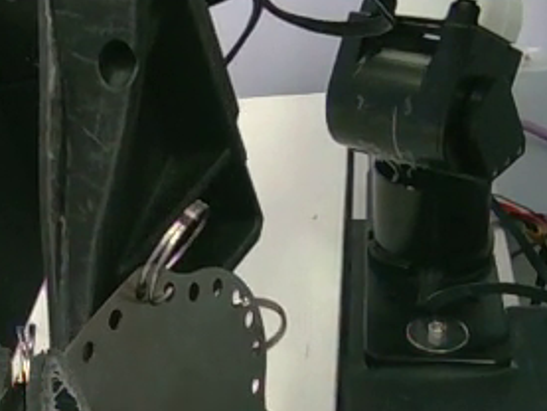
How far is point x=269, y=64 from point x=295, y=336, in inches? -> 14.6
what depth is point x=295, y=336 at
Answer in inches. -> 19.3
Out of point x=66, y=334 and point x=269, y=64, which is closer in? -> point x=66, y=334
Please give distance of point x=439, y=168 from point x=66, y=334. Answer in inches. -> 13.1
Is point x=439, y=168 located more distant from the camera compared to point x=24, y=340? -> Yes
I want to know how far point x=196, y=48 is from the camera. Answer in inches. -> 7.3
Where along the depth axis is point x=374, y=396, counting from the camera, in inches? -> 17.6
